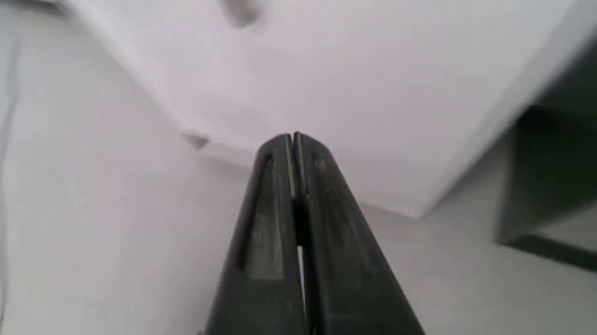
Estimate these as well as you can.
Question: Is the spot at <480, 322> or the spot at <39, 297> the nearer one?
[A] the spot at <39, 297>
[B] the spot at <480, 322>
Answer: B

Question: Is the spot at <510, 330> or the spot at <103, 104> the nearer one?
[A] the spot at <103, 104>
[B] the spot at <510, 330>
Answer: B

Question: Is the spot at <7, 87> or the spot at <59, 323> the nearer one?
[A] the spot at <59, 323>
[B] the spot at <7, 87>
Answer: A

Question: How far is it from the spot at <103, 104> over to the spot at <39, 297>?
[A] 92.3 centimetres
[B] 50.7 centimetres
Answer: B

Question: How much distance separates the camera from the spot at <122, 109>?
[A] 187.8 centimetres
[B] 105.5 centimetres
Answer: B

Question: Between the spot at <7, 87> and the spot at <480, 322>, how far is it?
[A] 519.1 centimetres
[B] 261.9 centimetres
[C] 1028.9 centimetres
[D] 132.1 centimetres
Answer: D

Question: how far the spot at <59, 323> from the spot at <510, 330>
[A] 97.5 centimetres
[B] 396.1 centimetres
[C] 196.5 centimetres
[D] 48.4 centimetres
Answer: A

